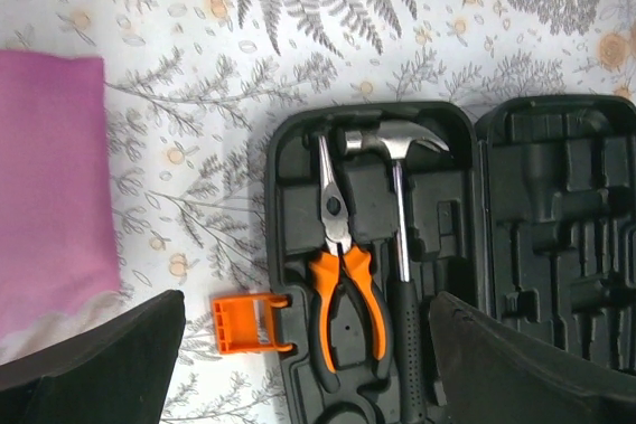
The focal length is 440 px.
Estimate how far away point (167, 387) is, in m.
0.134
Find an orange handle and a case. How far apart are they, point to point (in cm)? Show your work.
Orange handle: pixel (356, 261), depth ≈ 27.7 cm
Case: pixel (526, 217), depth ≈ 32.6 cm
Offset across the image ≈ 13.6 cm
Depth offset = 32.6 - 27.7 = 4.9 cm
Distance = √(offset across the image² + depth offset²) = √(13.6² + 4.9²) = 14.5 cm
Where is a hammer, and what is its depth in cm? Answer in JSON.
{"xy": [394, 135], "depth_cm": 27.9}
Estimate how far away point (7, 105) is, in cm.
20.3
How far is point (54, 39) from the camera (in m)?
0.241
